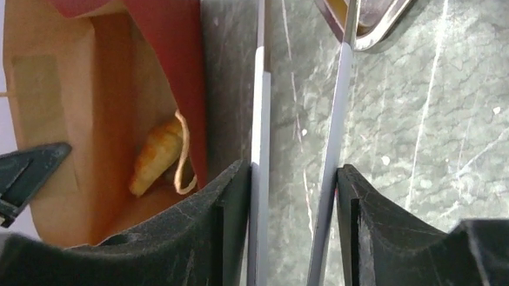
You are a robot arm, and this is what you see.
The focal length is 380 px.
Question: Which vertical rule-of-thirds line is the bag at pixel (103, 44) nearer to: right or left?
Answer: Left

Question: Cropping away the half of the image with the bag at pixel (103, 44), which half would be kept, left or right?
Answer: Right

